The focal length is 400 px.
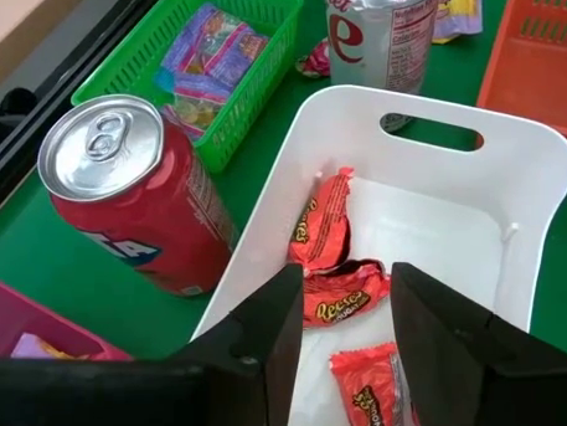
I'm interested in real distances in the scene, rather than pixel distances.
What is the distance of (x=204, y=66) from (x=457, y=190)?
0.209 metres

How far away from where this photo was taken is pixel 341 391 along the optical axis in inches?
8.33

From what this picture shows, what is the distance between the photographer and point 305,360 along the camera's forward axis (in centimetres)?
22.8

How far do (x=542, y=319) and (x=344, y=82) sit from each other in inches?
7.32

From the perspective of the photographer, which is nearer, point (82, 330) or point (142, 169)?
point (142, 169)

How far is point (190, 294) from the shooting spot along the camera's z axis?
9.95 inches

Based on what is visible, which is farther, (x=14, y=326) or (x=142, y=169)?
(x=14, y=326)

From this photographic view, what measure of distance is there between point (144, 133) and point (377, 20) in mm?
135

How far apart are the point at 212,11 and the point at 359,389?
30.4cm

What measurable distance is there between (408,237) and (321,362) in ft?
0.311

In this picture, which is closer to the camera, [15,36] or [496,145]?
[496,145]

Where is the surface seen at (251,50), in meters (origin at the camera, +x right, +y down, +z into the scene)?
(-0.025, -0.127, 0.316)

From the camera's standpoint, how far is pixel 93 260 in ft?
0.940

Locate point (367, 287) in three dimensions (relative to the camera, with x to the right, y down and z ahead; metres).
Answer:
(0.046, 0.041, 0.218)

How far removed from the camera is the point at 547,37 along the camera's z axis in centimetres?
31.1

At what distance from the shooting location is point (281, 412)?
0.073m

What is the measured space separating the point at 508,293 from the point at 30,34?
479 millimetres

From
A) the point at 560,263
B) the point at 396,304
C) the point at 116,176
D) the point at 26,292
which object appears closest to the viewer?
the point at 396,304

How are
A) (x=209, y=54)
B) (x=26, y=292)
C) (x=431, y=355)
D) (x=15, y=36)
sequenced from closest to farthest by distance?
(x=431, y=355), (x=26, y=292), (x=209, y=54), (x=15, y=36)

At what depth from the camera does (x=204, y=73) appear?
31.3 cm

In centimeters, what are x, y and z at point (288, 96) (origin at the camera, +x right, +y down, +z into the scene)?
(0.4, -9.6, 33.0)

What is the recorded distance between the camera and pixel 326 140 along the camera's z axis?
24.3cm

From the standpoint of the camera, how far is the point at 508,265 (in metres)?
0.229
